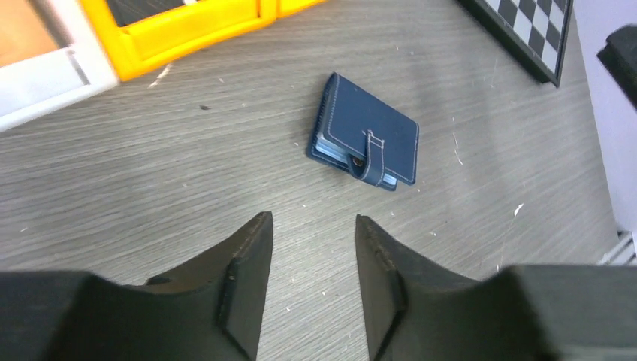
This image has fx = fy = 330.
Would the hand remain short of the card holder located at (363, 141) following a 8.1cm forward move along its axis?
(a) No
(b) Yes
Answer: (b)
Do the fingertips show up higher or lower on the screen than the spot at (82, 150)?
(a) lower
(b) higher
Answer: (a)
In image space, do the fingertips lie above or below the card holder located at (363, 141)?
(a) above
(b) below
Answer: (b)
